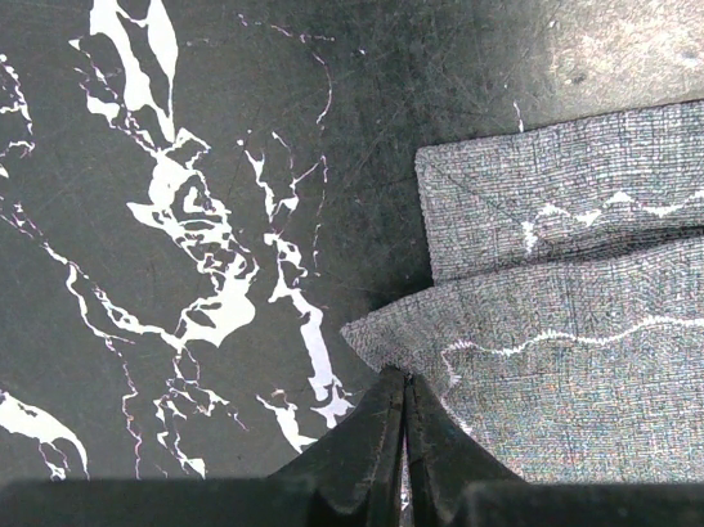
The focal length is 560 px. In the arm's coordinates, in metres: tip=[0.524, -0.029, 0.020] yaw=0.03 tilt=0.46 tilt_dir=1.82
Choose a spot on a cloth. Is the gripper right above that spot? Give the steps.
Cloth: pixel (689, 320)
Going straight down, the gripper lands at: (404, 376)
Offset right in the image ≈ 0.070 m
Offset up in the image ≈ 0.021 m
Image right, in the arm's axes = (cos(yaw), sin(yaw)) = (cos(0.03), sin(0.03)) = (1.000, 0.030)
Image up, in the arm's axes = (-sin(yaw), cos(yaw)) = (-0.030, 1.000)
Move = offset right · image right + offset up · image up = 0.070 · (1.000, 0.030) + 0.021 · (-0.030, 1.000) = (0.069, 0.023) m
New position = tip + move = (0.524, -0.029) + (0.069, 0.023) = (0.593, -0.006) m
Length of the move = √(0.069² + 0.023²) = 0.073 m
Lined up (within 0.02 m)? 0.073 ≥ 0.02, so no
